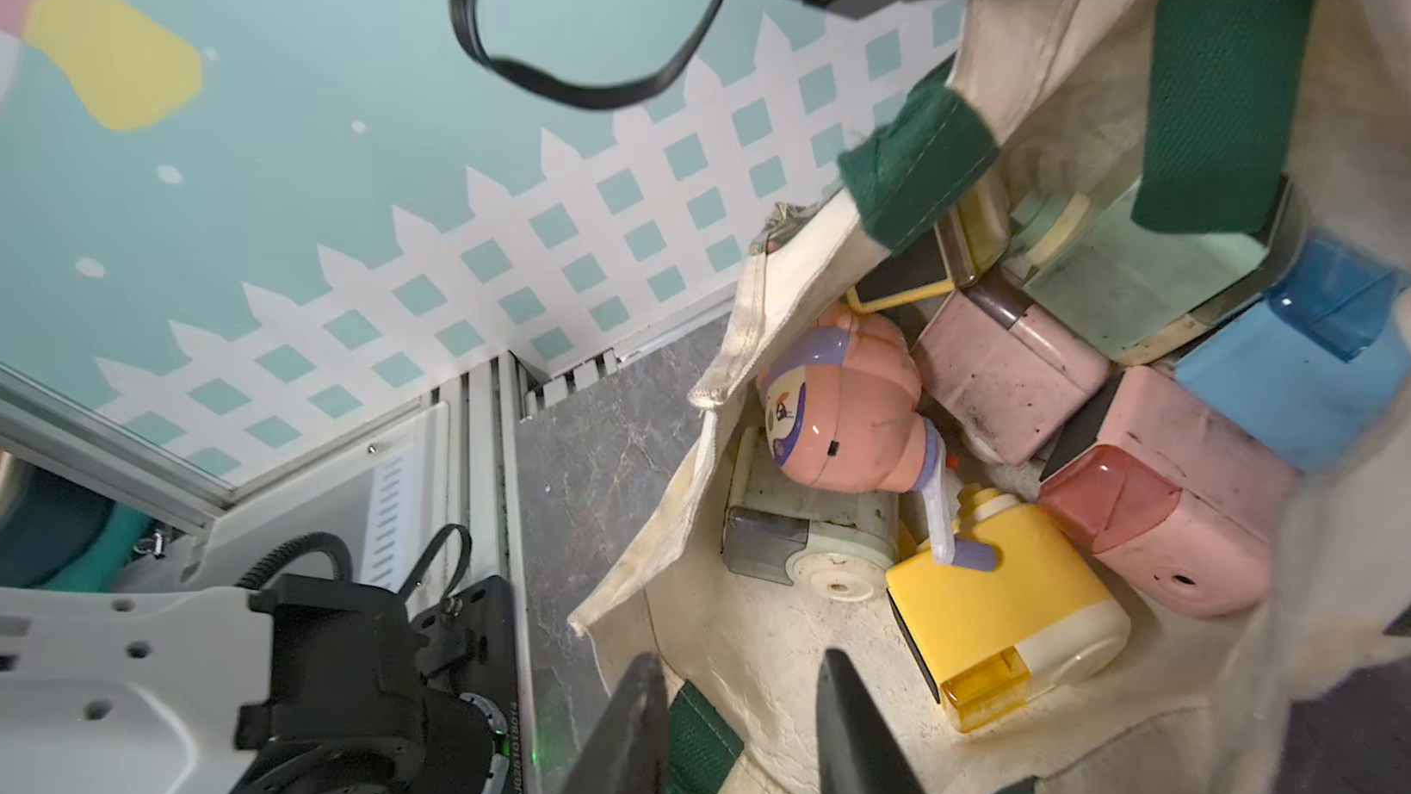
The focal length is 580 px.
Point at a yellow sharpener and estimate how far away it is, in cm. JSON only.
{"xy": [1018, 629], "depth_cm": 23.6}
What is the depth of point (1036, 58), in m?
0.149
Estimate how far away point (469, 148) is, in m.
0.419
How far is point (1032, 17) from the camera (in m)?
0.146
